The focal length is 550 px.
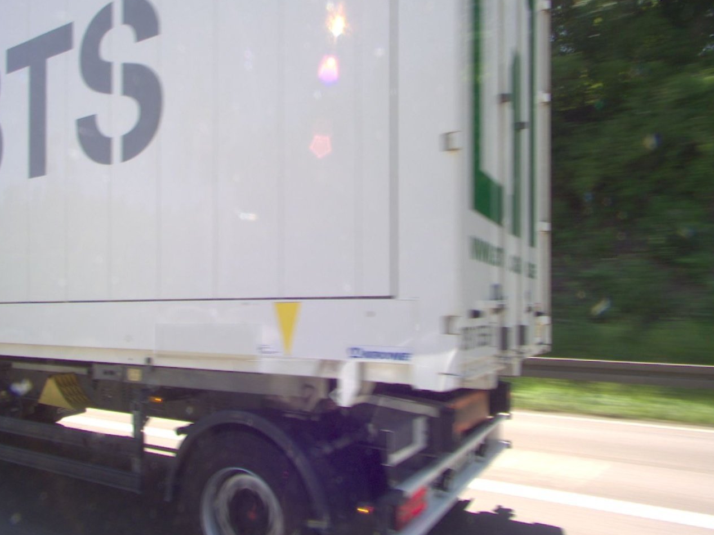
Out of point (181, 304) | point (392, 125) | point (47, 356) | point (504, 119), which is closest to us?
point (504, 119)

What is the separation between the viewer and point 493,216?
2.19 m

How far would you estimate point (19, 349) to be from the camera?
354cm

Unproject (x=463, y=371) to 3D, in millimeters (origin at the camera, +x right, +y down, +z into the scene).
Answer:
(413, 391, 2187)

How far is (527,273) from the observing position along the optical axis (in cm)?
211

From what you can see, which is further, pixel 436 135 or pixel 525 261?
pixel 436 135

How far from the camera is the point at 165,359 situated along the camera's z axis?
2944 millimetres

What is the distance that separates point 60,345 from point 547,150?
9.51 feet

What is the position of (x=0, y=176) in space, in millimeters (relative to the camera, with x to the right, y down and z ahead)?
(-2442, -605, 3604)

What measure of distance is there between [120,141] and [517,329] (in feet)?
7.75

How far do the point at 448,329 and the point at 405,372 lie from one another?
0.80 ft

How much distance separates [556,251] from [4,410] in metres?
4.19

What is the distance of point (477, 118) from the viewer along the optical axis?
7.36 feet

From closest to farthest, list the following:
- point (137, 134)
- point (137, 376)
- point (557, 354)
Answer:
point (557, 354) → point (137, 134) → point (137, 376)

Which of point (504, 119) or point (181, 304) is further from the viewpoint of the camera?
point (181, 304)

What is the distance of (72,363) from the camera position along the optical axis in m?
3.39

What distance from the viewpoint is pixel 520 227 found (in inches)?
84.3

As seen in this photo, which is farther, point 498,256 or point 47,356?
point 47,356

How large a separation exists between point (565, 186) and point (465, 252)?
0.41m

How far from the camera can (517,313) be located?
2.12m

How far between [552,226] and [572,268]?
0.53ft

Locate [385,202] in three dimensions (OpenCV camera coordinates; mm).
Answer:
(115, -261, 2377)

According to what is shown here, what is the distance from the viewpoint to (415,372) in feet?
7.39
